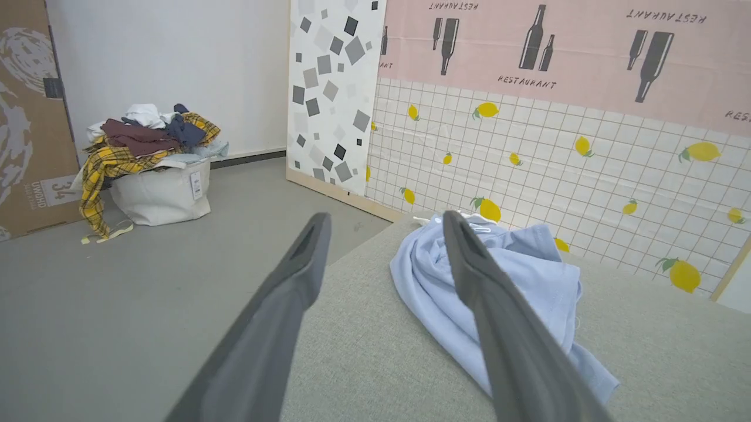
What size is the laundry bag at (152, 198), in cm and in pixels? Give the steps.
True span: about 34.5 cm
Endpoints: (118, 206), (207, 187)
Span in the image = sqrt((207 - 118)^2 + (206 - 187)^2) = 91 px
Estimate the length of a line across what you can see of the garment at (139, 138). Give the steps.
True span: about 10.3 cm
Endpoints: (135, 156), (142, 127)
Span in the image = sqrt((142 - 135)^2 + (156 - 127)^2) = 30 px
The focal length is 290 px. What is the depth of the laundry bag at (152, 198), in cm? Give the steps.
Depth = focal length * true span / span in the image = 290 * 34.5 / 91 = 109.9 cm
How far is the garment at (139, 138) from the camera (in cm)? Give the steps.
Depth = focal length * true span / span in the image = 290 * 10.3 / 30 = 99.6 cm
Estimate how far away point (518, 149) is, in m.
0.962
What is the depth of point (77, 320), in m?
0.707
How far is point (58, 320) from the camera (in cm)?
69.6
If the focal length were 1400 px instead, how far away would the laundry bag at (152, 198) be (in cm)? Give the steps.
Depth = focal length * true span / span in the image = 1400 * 34.5 / 91 = 530.8 cm
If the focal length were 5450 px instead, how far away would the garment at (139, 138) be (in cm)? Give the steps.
Depth = focal length * true span / span in the image = 5450 * 10.3 / 30 = 1871.2 cm
